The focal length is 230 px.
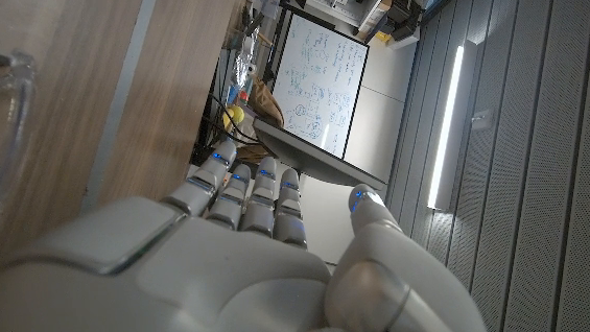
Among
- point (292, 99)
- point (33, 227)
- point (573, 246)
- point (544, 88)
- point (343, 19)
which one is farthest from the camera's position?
point (343, 19)

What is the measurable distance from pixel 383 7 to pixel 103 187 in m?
2.574

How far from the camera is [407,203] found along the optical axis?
2.085 metres

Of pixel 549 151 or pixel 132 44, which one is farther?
pixel 549 151

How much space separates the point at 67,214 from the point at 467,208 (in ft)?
6.274

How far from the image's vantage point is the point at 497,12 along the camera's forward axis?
174.1 cm

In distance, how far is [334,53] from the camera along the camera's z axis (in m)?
2.137

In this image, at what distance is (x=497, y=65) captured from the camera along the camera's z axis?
1.614 m

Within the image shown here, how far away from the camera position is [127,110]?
22.1 cm

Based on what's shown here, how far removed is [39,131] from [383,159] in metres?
2.555

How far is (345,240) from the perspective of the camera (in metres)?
2.264

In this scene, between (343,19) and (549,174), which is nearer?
(549,174)

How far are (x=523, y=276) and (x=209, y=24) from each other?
1.672 meters

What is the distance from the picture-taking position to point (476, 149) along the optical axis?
158.5 centimetres

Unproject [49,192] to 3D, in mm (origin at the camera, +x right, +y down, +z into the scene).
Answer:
(-162, 17, 158)

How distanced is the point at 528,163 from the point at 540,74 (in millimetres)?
505

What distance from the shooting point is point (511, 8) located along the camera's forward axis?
5.399 ft

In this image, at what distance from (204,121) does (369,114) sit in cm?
215.1

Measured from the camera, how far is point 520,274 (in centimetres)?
114.0

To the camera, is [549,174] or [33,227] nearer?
[33,227]

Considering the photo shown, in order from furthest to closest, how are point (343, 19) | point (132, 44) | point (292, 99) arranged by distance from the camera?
point (343, 19)
point (292, 99)
point (132, 44)

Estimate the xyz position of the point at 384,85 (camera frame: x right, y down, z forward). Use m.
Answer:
(0.975, -0.804, 2.504)

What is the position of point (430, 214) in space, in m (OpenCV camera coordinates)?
(1.083, 0.360, 1.793)
